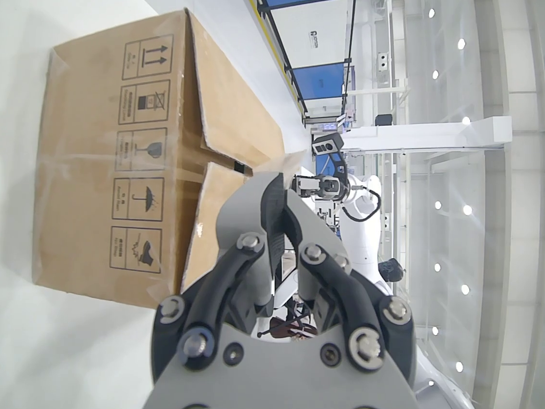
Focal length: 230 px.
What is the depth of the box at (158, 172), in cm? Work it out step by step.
True size ≈ 23.2 cm
Edges: (145, 306), (175, 12)
Size in pixels = √((175 - 145)² + (306 - 12)²) = 296 px
Depth = focal length × true size / size in pixels = 230 × 23.2 / 296 = 18.0 cm
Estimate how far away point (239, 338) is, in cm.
6.2
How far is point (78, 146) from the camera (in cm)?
19.3
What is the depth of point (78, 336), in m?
0.240
